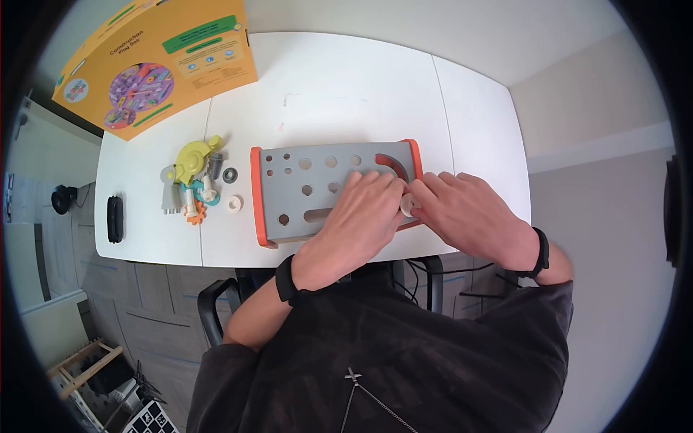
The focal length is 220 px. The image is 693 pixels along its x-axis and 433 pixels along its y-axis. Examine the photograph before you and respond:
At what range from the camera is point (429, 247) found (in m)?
0.492

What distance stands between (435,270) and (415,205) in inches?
11.11

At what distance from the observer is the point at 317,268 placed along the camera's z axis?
23.4cm

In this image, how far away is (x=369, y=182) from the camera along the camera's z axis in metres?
0.277

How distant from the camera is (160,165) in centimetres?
34.7

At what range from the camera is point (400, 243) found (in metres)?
0.482

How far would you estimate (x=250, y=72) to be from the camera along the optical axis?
385 mm

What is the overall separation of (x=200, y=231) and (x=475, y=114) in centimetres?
81.6

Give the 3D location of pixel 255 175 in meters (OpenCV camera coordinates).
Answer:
(-0.114, -0.047, 0.273)

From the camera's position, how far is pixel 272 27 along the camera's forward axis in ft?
1.361

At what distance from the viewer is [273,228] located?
28.5 centimetres

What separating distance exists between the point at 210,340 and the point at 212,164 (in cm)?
39.2

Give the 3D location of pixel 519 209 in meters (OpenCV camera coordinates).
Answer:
(0.608, -0.007, 0.584)

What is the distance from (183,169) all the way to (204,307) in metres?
0.298

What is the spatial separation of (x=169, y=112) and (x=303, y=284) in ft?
1.632

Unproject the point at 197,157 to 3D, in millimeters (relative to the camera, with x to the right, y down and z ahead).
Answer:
(-292, -109, 365)

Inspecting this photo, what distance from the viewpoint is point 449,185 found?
0.790ft

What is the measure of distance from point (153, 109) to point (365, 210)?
1.710 feet
